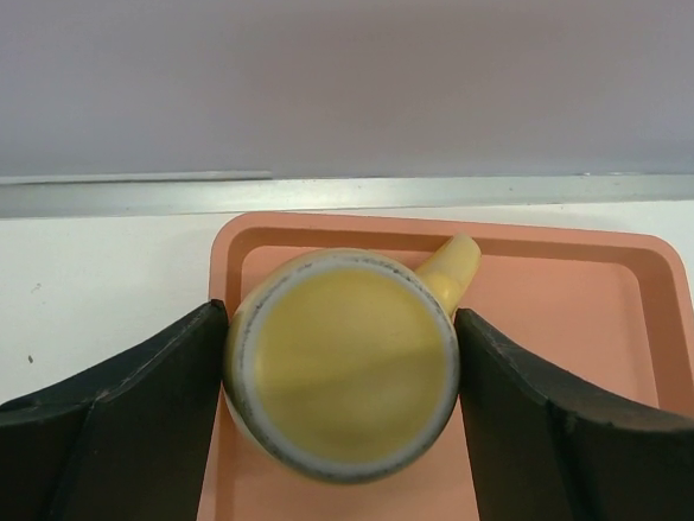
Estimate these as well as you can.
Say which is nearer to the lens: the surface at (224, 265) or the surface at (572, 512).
the surface at (572, 512)

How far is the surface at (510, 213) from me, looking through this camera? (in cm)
26.0 cm

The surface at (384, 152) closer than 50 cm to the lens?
yes

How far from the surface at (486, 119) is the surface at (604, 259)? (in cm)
9.5 cm

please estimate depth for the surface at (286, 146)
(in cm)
24.1 cm

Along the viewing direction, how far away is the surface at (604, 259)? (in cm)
23.7 cm

